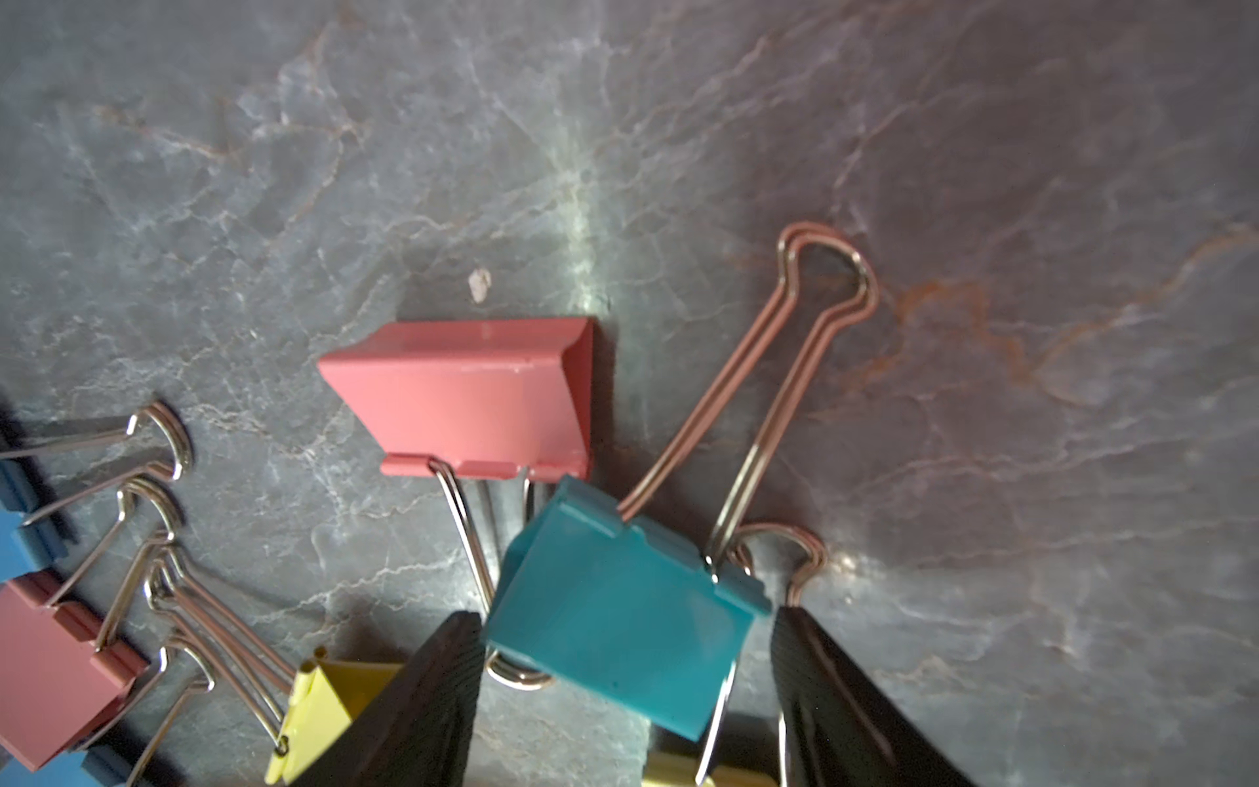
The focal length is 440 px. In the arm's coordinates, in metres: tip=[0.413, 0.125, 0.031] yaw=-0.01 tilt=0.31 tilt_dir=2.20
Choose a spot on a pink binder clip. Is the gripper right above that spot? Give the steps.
Pink binder clip: pixel (469, 395)
Spot straight below the gripper: (624, 640)
Gap right in the picture ≈ -0.033 m
Gap up in the picture ≈ 0.049 m
Picture right, in the arm's axes = (cos(yaw), sin(yaw)) = (cos(-0.01), sin(-0.01)) = (1.000, -0.010)
Picture up, in the arm's axes = (-sin(yaw), cos(yaw)) = (0.010, 1.000)
Move = gap right × picture right + gap up × picture up = -0.033 × (1.000, -0.010) + 0.049 × (0.010, 1.000) = (-0.033, 0.049) m
Goal = tip + move = (0.413, 0.125) + (-0.033, 0.049) = (0.380, 0.174) m
Distance to move = √((-0.033)² + 0.049²) = 0.059 m
Lined up (within 0.02 m)? 0.059 ≥ 0.02, so no
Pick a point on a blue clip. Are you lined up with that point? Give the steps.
Blue clip: pixel (618, 610)
Spot straight below the gripper: (624, 640)
Gap right in the picture ≈ -0.001 m
Gap up in the picture ≈ 0.007 m
Picture right, in the arm's axes = (cos(yaw), sin(yaw)) = (cos(-0.01), sin(-0.01)) = (1.000, -0.010)
Picture up, in the arm's axes = (-sin(yaw), cos(yaw)) = (0.010, 1.000)
Move = gap right × picture right + gap up × picture up = -0.001 × (1.000, -0.010) + 0.007 × (0.010, 1.000) = (-0.001, 0.007) m
Goal = tip + move = (0.413, 0.125) + (-0.001, 0.007) = (0.412, 0.132) m
Distance to move = √((-0.001)² + 0.007²) = 0.007 m
Lined up (within 0.02 m)? 0.007 < 0.02, so yes
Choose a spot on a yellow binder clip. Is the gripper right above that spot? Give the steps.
Yellow binder clip: pixel (666, 763)
Spot straight below the gripper: (624, 640)
Gap right in the picture ≈ 0.009 m
Gap up in the picture ≈ -0.055 m
Picture right, in the arm's axes = (cos(yaw), sin(yaw)) = (cos(-0.01), sin(-0.01)) = (1.000, -0.010)
Picture up, in the arm's axes = (-sin(yaw), cos(yaw)) = (0.010, 1.000)
Move = gap right × picture right + gap up × picture up = 0.009 × (1.000, -0.010) + (-0.055) × (0.010, 1.000) = (0.008, -0.055) m
Goal = tip + move = (0.413, 0.125) + (0.008, -0.055) = (0.421, 0.070) m
Distance to move = √(0.008² + (-0.055)²) = 0.056 m
Lined up (within 0.02 m)? 0.056 ≥ 0.02, so no
